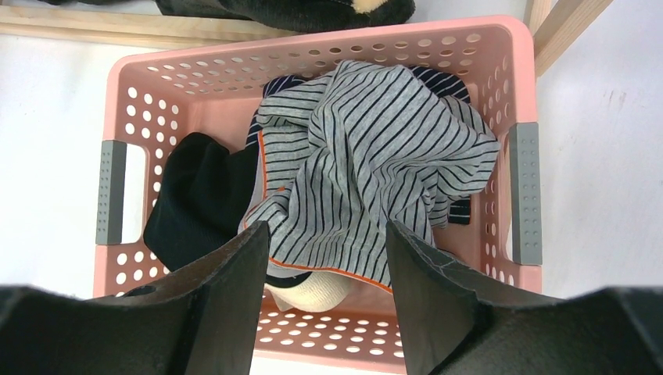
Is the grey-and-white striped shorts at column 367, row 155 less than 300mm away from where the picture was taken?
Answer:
yes
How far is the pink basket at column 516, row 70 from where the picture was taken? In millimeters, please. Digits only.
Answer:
190
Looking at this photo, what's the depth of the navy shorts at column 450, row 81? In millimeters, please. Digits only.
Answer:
240
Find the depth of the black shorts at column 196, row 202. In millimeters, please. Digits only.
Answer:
229
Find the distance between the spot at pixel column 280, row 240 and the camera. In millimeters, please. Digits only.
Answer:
176
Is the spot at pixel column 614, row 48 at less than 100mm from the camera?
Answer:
no
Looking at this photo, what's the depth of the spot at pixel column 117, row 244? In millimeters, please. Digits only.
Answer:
256
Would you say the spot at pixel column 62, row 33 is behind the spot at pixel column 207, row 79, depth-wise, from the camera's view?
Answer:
yes
